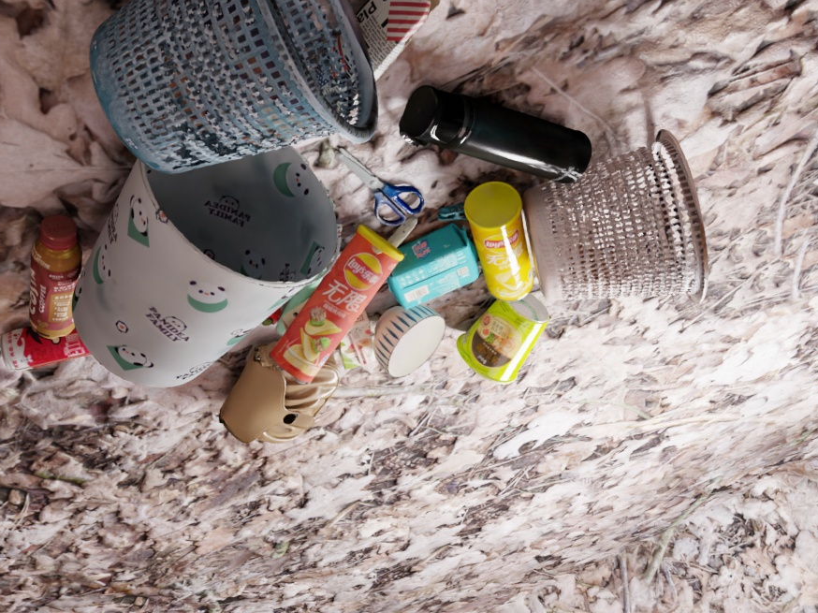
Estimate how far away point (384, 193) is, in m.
1.05
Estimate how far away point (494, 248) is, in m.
1.13
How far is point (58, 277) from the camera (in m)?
0.98
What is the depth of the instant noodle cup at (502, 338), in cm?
134.2
